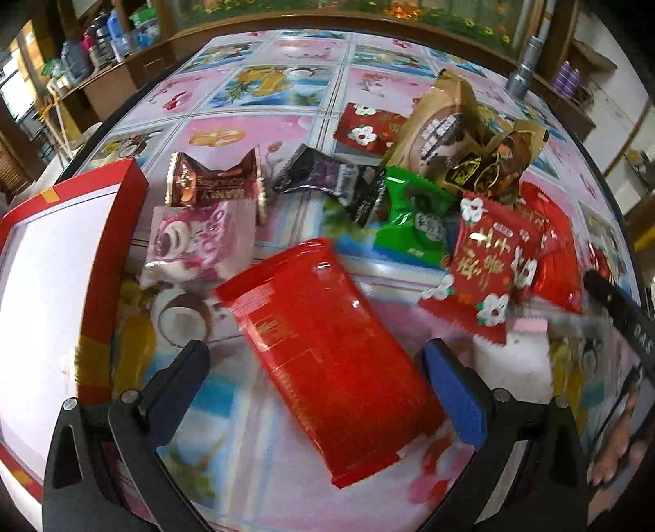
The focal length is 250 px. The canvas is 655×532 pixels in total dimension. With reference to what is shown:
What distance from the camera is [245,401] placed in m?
0.10

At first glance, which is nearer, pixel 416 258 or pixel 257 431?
pixel 257 431

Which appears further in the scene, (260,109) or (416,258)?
(260,109)

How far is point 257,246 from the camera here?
136 mm

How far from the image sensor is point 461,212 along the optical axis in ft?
0.40

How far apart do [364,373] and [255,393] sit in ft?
0.17

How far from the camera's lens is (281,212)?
0.15 m

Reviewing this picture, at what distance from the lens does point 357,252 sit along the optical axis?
0.13 meters

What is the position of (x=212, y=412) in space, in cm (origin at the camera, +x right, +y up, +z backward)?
(-4.9, -6.8, -9.8)

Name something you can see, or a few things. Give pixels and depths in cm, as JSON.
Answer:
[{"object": "large red packet", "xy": [328, 360], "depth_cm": 9.7}, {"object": "pink bear packet", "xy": [201, 246], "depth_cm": 11.3}, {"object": "green packet", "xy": [414, 217], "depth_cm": 12.1}, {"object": "black packet", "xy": [340, 184], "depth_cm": 12.7}, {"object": "brown packet", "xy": [213, 184], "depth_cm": 13.5}]

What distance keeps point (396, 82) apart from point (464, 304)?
0.900ft

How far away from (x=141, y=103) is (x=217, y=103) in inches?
6.62

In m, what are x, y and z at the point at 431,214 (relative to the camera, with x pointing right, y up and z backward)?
(0.064, 0.029, -0.126)

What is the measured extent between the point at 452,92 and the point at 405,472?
183mm

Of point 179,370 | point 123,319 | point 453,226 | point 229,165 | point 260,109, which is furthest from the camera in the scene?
point 260,109

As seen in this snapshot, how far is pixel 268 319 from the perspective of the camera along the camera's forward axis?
0.11 meters

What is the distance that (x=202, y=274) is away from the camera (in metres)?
0.12

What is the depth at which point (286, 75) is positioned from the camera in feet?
0.78
